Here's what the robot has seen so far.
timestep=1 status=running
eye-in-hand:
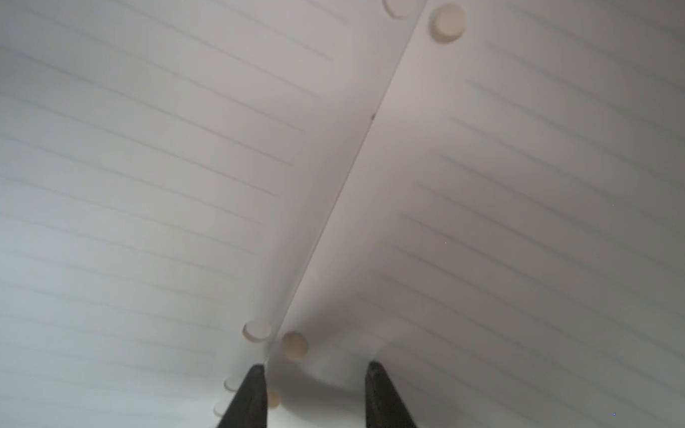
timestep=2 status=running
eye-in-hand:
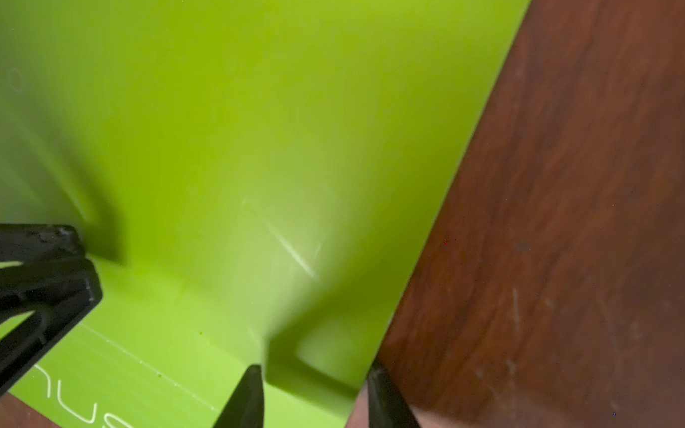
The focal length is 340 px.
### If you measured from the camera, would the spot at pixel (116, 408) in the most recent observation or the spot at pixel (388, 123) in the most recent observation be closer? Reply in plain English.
The spot at pixel (388, 123) in the most recent observation.

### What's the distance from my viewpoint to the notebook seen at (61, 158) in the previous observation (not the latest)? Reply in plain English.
Approximately 8.3cm.

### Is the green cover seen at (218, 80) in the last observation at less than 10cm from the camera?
yes

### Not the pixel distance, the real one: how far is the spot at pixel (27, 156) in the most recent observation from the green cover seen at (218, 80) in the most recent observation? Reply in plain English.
About 7.8cm, straight-line.

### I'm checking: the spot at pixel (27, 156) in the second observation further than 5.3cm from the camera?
yes

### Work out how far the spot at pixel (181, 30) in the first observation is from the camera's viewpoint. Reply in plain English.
Maybe 7.7cm.

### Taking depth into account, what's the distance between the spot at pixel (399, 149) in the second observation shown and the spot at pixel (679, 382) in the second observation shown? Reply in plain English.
It's about 7.7cm.

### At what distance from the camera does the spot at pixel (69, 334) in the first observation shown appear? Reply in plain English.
9.5cm from the camera.

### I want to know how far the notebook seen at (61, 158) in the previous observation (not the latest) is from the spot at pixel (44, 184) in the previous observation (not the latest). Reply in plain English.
My estimate is 0.8cm.

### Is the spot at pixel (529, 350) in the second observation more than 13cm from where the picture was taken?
no

